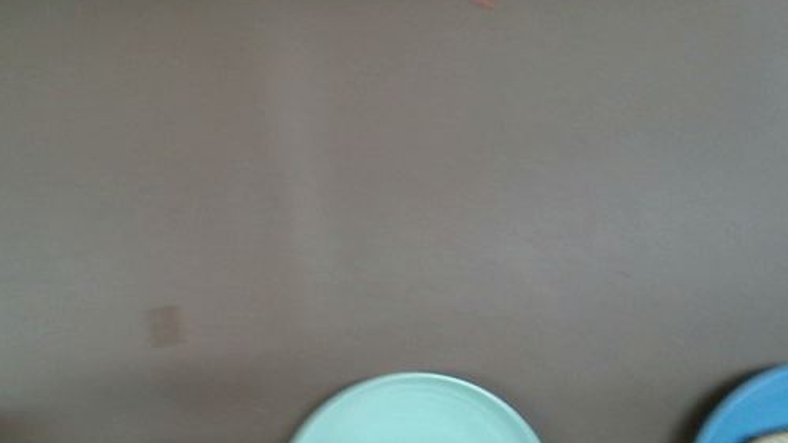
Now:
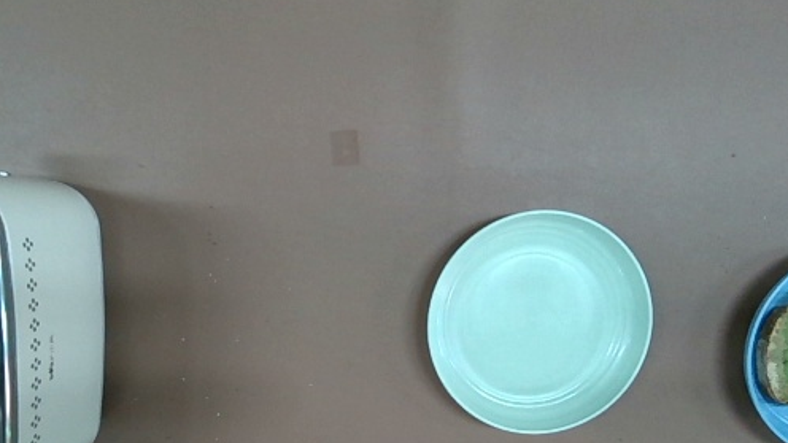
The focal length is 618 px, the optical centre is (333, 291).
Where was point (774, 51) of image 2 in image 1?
[646, 151]
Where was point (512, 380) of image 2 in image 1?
out of view
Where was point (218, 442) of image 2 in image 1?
out of view
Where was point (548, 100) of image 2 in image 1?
[391, 242]
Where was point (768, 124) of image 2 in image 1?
[658, 233]
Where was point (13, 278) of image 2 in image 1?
out of view
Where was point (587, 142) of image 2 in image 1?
[444, 282]
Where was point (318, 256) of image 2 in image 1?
out of view
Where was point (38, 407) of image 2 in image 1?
out of view
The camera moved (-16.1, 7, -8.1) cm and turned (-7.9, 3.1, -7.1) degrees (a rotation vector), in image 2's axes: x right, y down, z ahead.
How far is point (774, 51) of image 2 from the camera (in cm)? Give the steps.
In image 1: (646, 151)
Lens distortion: small
Corrected for the turn = (646, 151) rotated by (7.9, -3.1, 7.1) degrees = (636, 102)
Disparity in x = 636 - 774 = -138 px
Pixels from centre = 636 - 333 = 303 px
Depth = (focal length * move right - pixels from centre * move ahead) / disparity = (618 * (-16.1) - 303 * (-8.1)) / (-138) = (-9949.8 - (-2454.3)) / (-138) = -7495.5 / (-138) = 54.3 cm
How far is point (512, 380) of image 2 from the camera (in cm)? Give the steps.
In image 1: out of view, so can't triangulate
Depth ~ 55.9 cm
